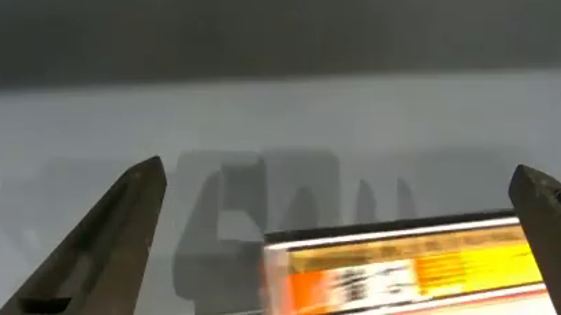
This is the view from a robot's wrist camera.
From where the picture was taken, pixel (10, 49) is about 26.3 centimetres away.
The estimated depth of pixel (407, 219) from the camera is 24.1 centimetres.
Relative to the camera, pixel (138, 126) sits at a depth of 25.0 centimetres.
